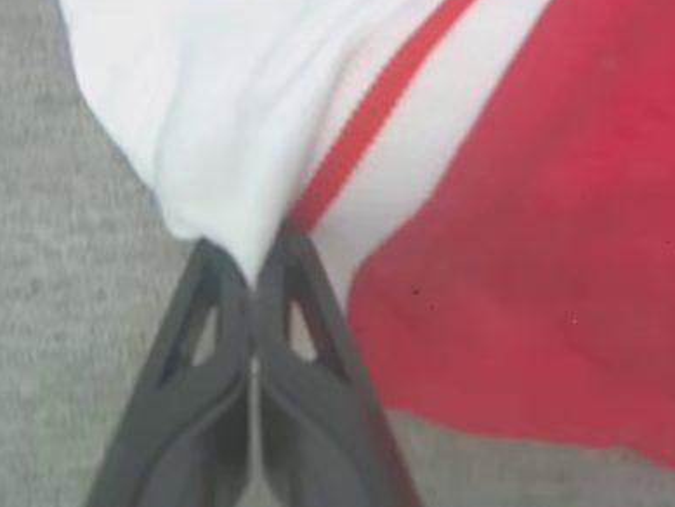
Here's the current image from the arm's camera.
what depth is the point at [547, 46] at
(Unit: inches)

5.8 inches.

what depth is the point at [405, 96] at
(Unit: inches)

5.5 inches.

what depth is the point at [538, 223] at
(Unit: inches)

5.8 inches.

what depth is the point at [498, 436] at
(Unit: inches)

6.0 inches.

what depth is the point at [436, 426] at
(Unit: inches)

6.0 inches.

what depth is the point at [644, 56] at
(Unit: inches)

6.0 inches.

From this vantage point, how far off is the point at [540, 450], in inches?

6.0 inches.

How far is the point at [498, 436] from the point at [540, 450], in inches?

0.3 inches.

